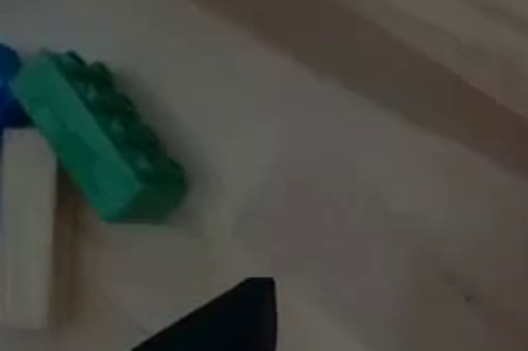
1. Does the green brick at (x=96, y=135) have a width smaller than 6 centimeters?
1. Yes
2. No
1.
2. As seen in the frame, should the tan wooden block at (x=24, y=226) be carried up or down to reach the green brick at (x=96, y=135)?
1. up
2. down
1.
